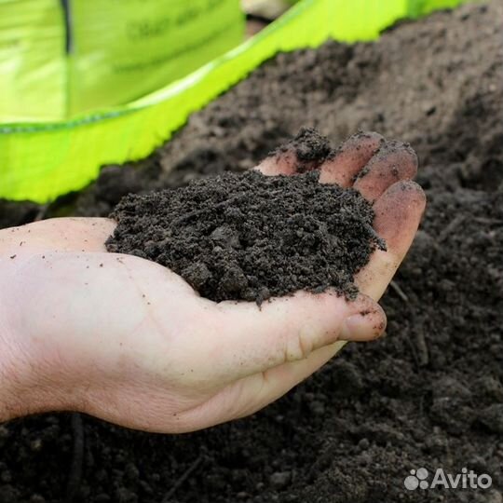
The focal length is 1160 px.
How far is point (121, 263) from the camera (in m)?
0.428
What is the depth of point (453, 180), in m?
0.633
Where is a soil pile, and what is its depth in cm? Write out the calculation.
Pixel: (251, 235)
Edge pixels: (116, 229), (383, 244)
Apparent span = √((383 − 116)² + (244 − 229)²) = 267 px
Physical span ≈ 10.5 cm
Distance = focal length × physical span ÷ apparent span = 1160 × 10.5 ÷ 267 = 45.6 cm
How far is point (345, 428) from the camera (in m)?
0.494
